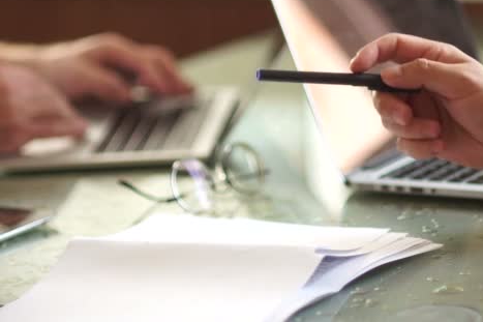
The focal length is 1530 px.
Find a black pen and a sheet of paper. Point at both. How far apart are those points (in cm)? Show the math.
Black pen: at (330, 79), depth ≈ 117.4 cm
Sheet of paper: at (249, 232), depth ≈ 116.9 cm
Gap across the image ≈ 13.3 cm
Depth gap = 117.4 - 116.9 = 0.5 cm
Straight-line distance = √(gap across the image² + depth gap²) = √(13.3² + 0.5²) = 13.3 cm
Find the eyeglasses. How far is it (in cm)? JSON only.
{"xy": [211, 181], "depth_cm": 133.8}
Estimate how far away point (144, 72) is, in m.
1.606
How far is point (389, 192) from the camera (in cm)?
126.1
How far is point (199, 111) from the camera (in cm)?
153.9
